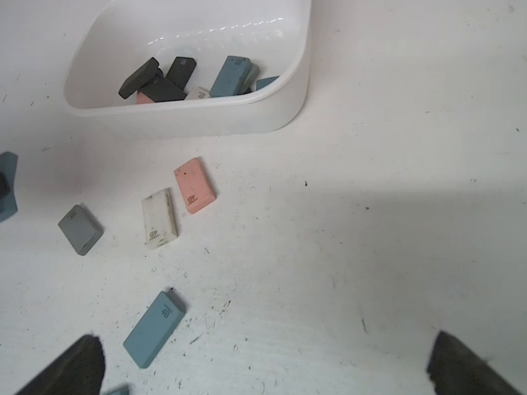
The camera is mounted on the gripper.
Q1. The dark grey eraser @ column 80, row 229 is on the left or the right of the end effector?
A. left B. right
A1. A

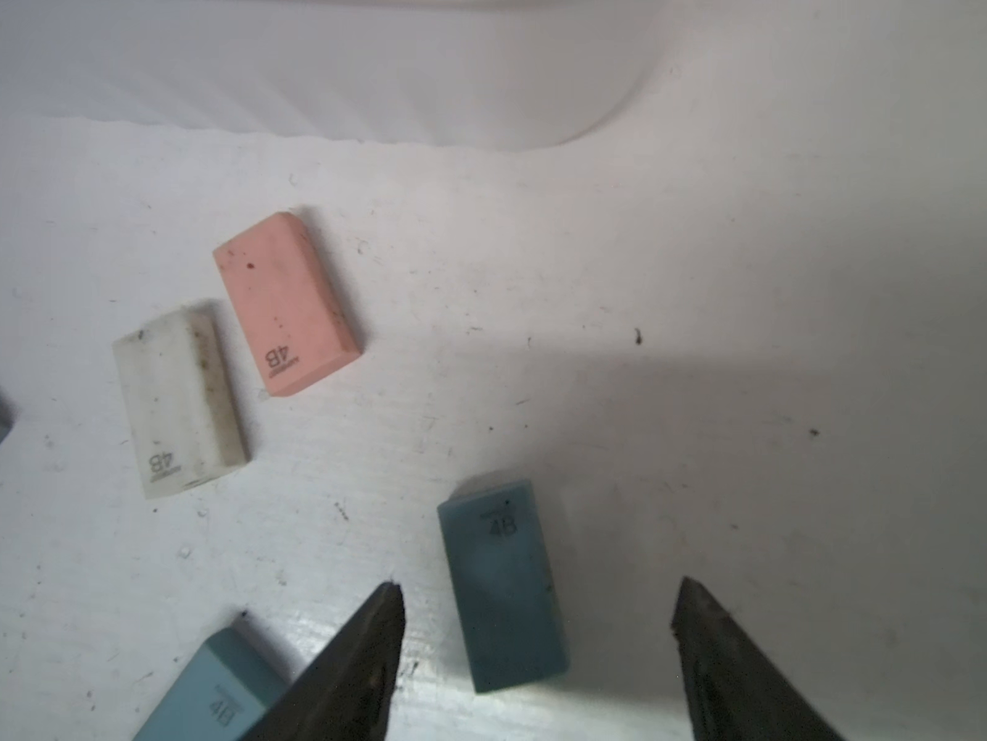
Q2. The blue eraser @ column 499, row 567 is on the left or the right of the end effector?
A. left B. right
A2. A

